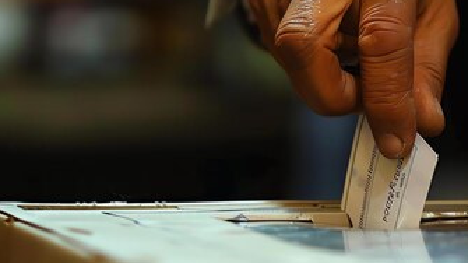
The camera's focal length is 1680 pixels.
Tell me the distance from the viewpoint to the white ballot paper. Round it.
95 centimetres
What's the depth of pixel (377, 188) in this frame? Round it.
95 centimetres
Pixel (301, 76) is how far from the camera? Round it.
94 centimetres
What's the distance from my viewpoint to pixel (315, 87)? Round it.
95 centimetres
